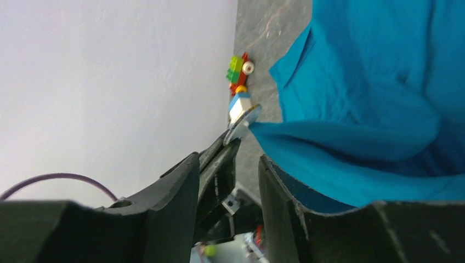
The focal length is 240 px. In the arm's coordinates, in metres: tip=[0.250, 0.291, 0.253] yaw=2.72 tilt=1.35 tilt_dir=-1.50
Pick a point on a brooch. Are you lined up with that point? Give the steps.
Brooch: pixel (244, 120)
Going straight down, the gripper lands at: (428, 162)
Gap right in the image ≈ -0.018 m
Gap up in the image ≈ 0.029 m
Image right, in the arm's axes = (cos(yaw), sin(yaw)) = (cos(2.72), sin(2.72)) = (-0.912, 0.409)
Image up, in the arm's axes = (-sin(yaw), cos(yaw)) = (-0.409, -0.912)
Move = gap right × image right + gap up × image up = -0.018 × (-0.912, 0.409) + 0.029 × (-0.409, -0.912) = (0.005, -0.034) m
Goal = tip + move = (0.250, 0.291) + (0.005, -0.034) = (0.255, 0.257) m
Distance to move = √(0.005² + (-0.034)²) = 0.034 m
Lined up (within 0.02 m)? 0.034 ≥ 0.02, so no
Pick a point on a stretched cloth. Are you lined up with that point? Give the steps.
Stretched cloth: pixel (372, 98)
Going straight down, the gripper lands at: (428, 162)
Gap right in the image ≈ -0.053 m
Gap up in the image ≈ 0.084 m
Image right, in the arm's axes = (cos(yaw), sin(yaw)) = (cos(2.72), sin(2.72)) = (-0.912, 0.409)
Image up, in the arm's axes = (-sin(yaw), cos(yaw)) = (-0.409, -0.912)
Move = gap right × image right + gap up × image up = -0.053 × (-0.912, 0.409) + 0.084 × (-0.409, -0.912) = (0.014, -0.098) m
Goal = tip + move = (0.250, 0.291) + (0.014, -0.098) = (0.264, 0.193) m
Distance to move = √(0.014² + (-0.098)²) = 0.099 m
Lined up (within 0.02 m)? 0.099 ≥ 0.02, so no
